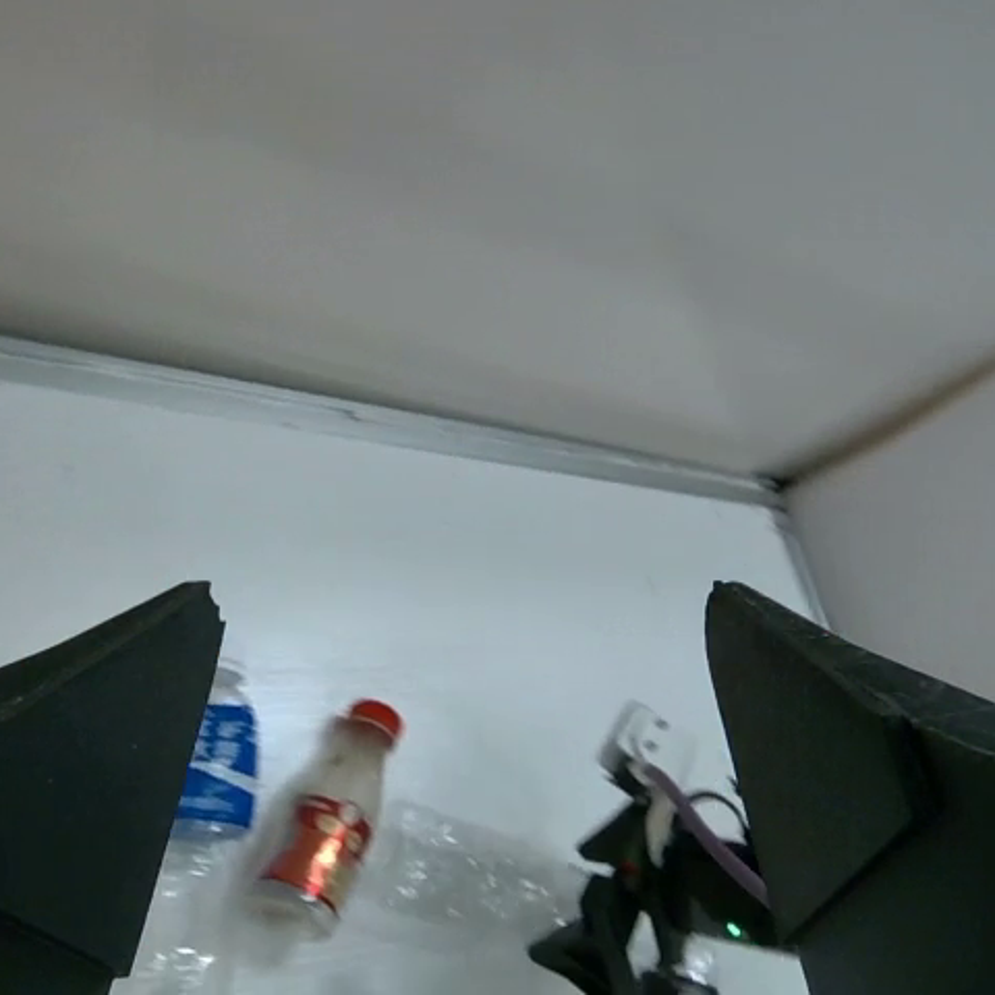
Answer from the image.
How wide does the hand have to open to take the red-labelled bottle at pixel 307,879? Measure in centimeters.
5 cm

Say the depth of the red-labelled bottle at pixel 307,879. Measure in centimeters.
45 cm

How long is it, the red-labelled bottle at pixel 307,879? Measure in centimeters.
15 cm

